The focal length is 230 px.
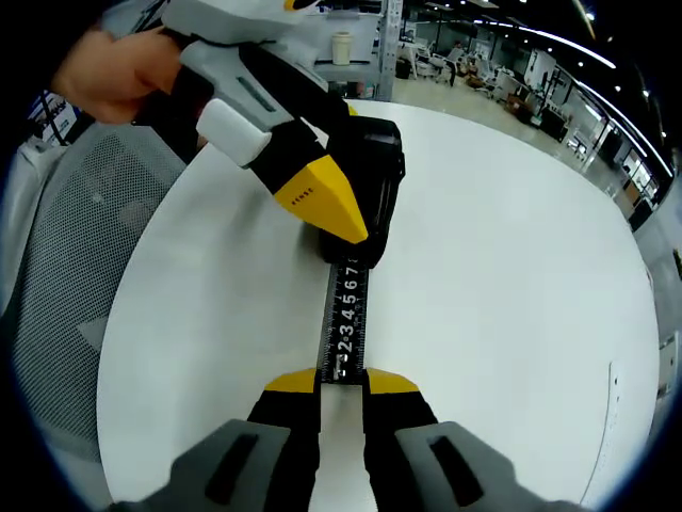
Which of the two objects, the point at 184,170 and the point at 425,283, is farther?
the point at 184,170

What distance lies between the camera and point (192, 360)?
4.82 inches

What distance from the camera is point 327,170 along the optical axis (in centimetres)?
9.3

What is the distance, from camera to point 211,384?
0.380 feet

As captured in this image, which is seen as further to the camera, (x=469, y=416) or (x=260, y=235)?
(x=260, y=235)

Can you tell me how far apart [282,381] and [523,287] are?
202 millimetres

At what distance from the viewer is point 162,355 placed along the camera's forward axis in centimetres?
12.0

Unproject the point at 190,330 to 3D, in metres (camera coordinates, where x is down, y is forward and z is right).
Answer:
(0.050, 0.133, -0.115)

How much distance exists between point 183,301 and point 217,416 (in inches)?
3.63

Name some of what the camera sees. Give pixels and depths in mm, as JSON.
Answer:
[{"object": "case", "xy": [368, 182], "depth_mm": 112}]

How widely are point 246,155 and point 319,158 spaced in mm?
31

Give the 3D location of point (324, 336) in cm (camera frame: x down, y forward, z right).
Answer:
(4.1, 12.0, -1.2)

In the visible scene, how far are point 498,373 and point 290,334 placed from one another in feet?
0.49

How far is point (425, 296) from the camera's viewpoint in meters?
0.15

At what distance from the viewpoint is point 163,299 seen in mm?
143

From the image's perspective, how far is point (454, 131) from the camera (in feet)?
0.94

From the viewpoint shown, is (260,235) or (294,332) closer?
(294,332)

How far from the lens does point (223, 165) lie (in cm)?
22.9
